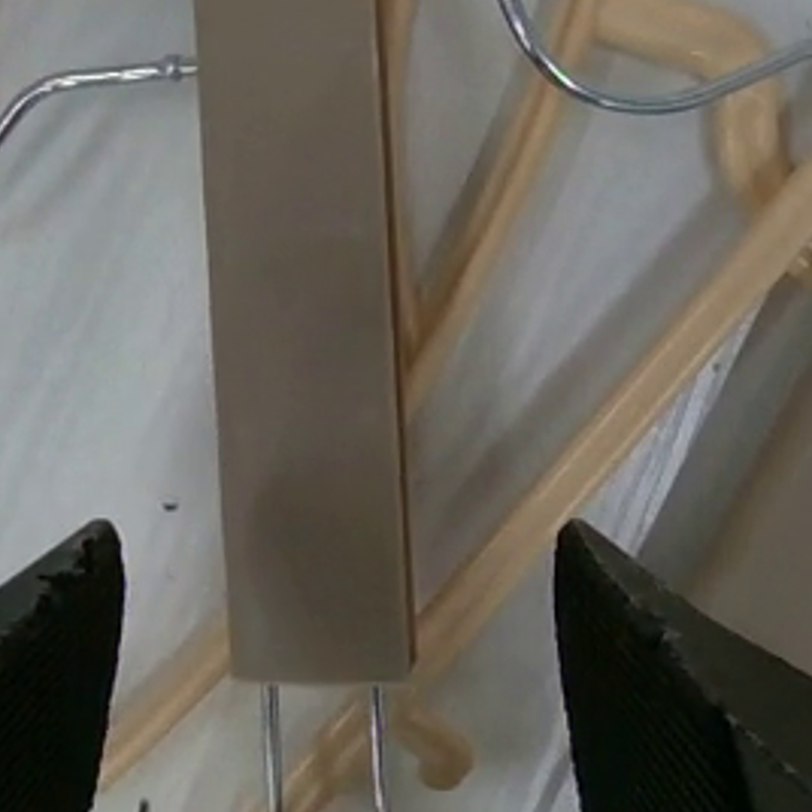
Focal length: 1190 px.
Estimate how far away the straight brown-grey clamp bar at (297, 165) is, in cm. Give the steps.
True size ≈ 2.8 cm
Edge pixels: (203, 171), (390, 161)
Apparent size = √((390 - 203)² + (171 - 161)²) = 187 px
Distance = focal length · true size / apparent size = 1190 · 2.8 / 187 = 17.8 cm
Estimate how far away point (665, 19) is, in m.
0.191
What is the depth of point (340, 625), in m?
0.178
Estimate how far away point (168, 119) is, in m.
0.198
